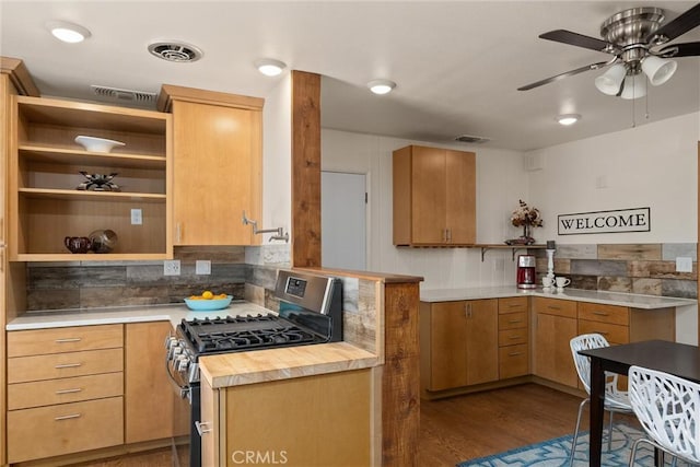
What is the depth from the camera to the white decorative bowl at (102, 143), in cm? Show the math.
Edge pixels: (74, 138), (125, 145)
Actual span across the view ≈ 32.3 cm
Span in pixels = √((125 - 74)² + (145 - 138)²) = 51 px
Focal length ≈ 450 px
Distance from the camera = focal length · actual span / span in pixels = 450 · 32.3 / 51 = 285.0 cm
